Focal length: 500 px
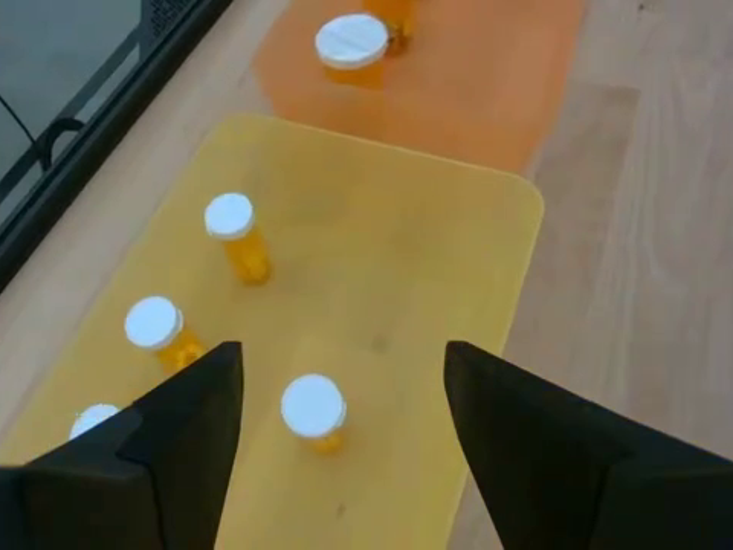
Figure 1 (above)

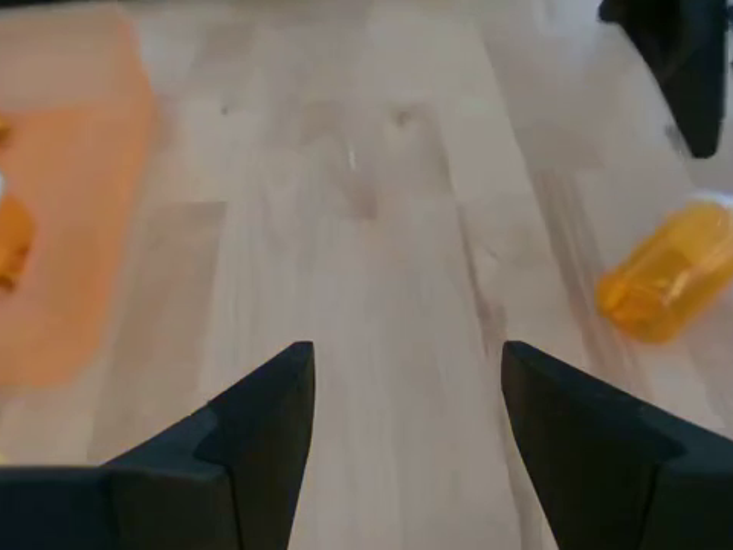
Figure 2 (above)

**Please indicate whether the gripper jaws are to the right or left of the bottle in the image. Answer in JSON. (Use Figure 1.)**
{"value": "right"}

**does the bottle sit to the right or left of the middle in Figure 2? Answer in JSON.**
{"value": "right"}

